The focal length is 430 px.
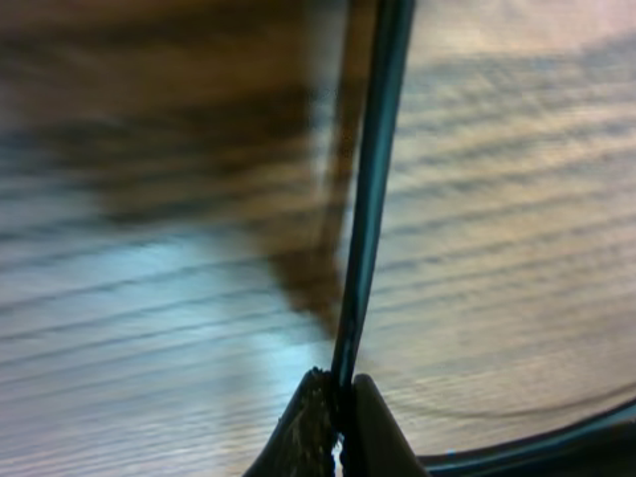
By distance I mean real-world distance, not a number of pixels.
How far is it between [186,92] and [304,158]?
0.067 ft

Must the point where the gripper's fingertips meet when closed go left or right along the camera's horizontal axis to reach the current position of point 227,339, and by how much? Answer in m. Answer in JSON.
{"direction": "left", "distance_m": 0.027}

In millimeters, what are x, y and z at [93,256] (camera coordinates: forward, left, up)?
(75, 38, -3)

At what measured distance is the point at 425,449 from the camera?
0.568 feet

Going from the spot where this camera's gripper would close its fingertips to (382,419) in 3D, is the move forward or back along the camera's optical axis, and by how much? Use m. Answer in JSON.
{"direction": "back", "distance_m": 0.026}

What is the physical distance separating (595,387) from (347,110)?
0.175 meters

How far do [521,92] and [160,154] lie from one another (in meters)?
0.059

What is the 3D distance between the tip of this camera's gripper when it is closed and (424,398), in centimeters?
5.7

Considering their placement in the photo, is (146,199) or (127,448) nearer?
(146,199)

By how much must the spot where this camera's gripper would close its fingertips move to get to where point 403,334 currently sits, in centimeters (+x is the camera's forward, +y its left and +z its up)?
(1.7, -1.6, 0.9)

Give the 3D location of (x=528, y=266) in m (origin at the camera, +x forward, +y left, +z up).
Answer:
(0.104, -0.053, -0.007)

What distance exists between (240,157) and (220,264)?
2.4 centimetres

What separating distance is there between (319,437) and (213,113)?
5.0 centimetres

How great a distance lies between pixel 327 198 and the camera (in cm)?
7.7

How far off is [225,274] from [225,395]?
44mm

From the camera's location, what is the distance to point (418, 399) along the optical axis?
5.53 inches

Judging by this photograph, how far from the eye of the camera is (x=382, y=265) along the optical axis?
9.2cm

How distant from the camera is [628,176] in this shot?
8.9 centimetres

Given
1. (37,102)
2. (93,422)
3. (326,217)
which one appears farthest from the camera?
(93,422)

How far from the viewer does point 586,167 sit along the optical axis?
85mm

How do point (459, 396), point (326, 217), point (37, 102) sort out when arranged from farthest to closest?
point (459, 396)
point (326, 217)
point (37, 102)

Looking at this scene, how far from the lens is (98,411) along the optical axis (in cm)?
10.6

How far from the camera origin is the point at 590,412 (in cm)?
19.1

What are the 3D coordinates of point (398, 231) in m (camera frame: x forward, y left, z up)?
(0.086, -0.016, 0.002)

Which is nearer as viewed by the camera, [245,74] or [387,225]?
[245,74]

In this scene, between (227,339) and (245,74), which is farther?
(227,339)

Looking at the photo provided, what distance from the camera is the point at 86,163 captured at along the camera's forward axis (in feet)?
0.210
